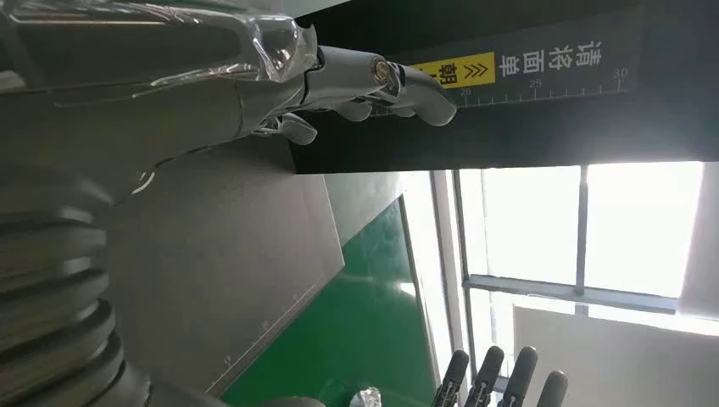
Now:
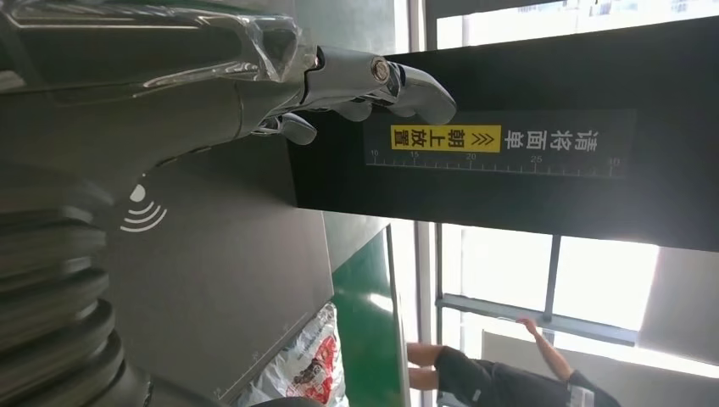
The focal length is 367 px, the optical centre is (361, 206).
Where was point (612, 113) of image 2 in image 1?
[614, 16]
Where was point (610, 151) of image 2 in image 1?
[616, 61]
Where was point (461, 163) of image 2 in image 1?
[456, 100]
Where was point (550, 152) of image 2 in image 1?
[550, 73]
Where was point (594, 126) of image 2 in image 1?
[595, 36]
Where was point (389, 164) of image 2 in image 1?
[383, 114]
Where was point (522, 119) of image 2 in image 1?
[515, 41]
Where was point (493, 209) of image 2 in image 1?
[495, 147]
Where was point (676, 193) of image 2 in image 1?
[695, 97]
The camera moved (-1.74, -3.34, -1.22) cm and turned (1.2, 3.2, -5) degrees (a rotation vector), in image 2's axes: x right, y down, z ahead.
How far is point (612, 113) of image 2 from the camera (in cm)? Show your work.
In image 1: (614, 16)
Lens distortion: small
With the camera's turn undone = (614, 16) rotated by (-1.2, -3.2, 5) degrees = (597, 53)
Parallax in y = 53 - 113 = -60 px
Pixels from centre = 53 - 206 = -153 px
Depth = (focal length * move down - pixels from centre * move ahead) / parallax = (367 * (-3.34) - (-153) * (-1.22)) / (-60) = (-1225.78 - 186.66) / (-60) = -1412.44 / (-60) = 23.5 cm
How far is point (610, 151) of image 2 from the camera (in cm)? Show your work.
In image 1: (616, 61)
Lens distortion: small
With the camera's turn undone = (616, 61) rotated by (-1.2, -3.2, 5) degrees = (596, 96)
Parallax in y = 96 - 151 = -55 px
Pixels from centre = 96 - 206 = -110 px
Depth = (focal length * move down - pixels from centre * move ahead) / parallax = (367 * (-3.34) - (-110) * (-1.22)) / (-55) = (-1225.78 - 134.2) / (-55) = -1359.98 / (-55) = 24.7 cm
